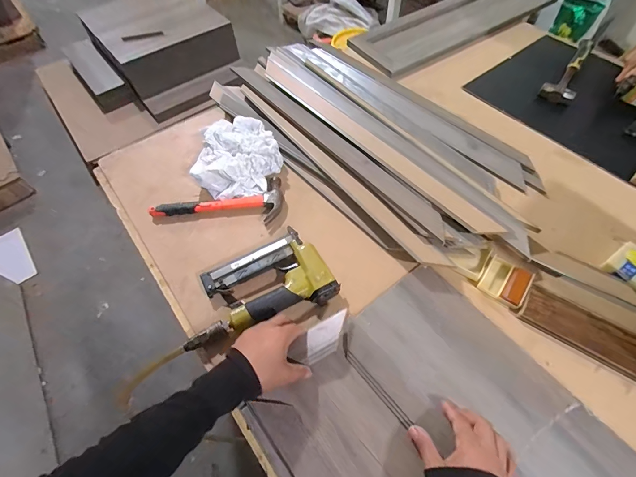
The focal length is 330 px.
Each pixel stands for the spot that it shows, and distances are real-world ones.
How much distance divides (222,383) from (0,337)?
1247 mm

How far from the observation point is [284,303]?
52.5 centimetres

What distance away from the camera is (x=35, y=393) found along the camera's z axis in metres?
1.238

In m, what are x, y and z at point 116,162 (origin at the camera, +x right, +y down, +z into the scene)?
(-0.444, -0.167, 0.726)

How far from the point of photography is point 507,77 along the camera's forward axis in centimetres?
83.0

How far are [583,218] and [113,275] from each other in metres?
1.672

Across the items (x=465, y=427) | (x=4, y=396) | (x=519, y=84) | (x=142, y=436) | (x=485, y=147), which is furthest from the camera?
(x=4, y=396)

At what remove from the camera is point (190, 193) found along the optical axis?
0.671 meters

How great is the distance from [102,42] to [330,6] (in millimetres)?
1414

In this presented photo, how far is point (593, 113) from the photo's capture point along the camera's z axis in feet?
2.445

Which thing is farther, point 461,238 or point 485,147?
point 485,147

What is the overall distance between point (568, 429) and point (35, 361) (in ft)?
5.367

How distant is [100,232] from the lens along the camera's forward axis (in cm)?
158.4

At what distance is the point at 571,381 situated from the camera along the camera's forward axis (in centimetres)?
47.3

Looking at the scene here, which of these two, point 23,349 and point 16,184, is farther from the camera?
point 16,184

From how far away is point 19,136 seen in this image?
5.366ft

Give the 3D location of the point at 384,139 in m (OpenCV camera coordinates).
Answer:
(0.135, -0.201, 0.671)

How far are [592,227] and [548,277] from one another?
0.489ft

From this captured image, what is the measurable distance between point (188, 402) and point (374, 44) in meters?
0.927

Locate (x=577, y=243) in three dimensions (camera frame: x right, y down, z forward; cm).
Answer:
(45.9, 0.9, 58.5)

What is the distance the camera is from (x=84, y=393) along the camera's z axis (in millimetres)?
1242

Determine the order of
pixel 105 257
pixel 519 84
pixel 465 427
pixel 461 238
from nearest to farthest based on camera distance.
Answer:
pixel 465 427
pixel 461 238
pixel 519 84
pixel 105 257

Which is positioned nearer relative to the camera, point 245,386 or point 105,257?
point 245,386
